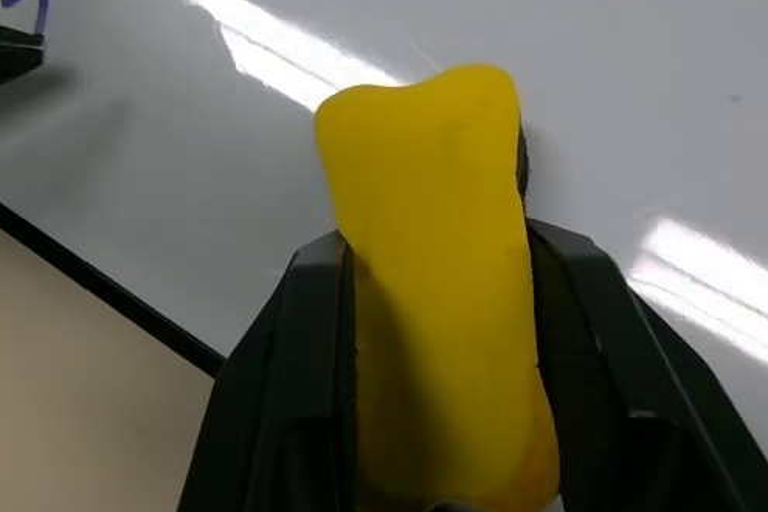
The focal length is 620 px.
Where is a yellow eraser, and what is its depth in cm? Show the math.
Location: (435, 289)
Edge pixels: (413, 85), (461, 502)
Apparent span = sqrt((461 - 413)**2 + (502 - 85)**2) = 420 px
True span ~ 6.3 cm
Distance from the camera = focal length * true span / apparent span = 620 * 6.3 / 420 = 9.3 cm
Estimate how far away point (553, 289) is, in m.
0.083
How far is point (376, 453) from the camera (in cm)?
8.7
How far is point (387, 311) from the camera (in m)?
0.090
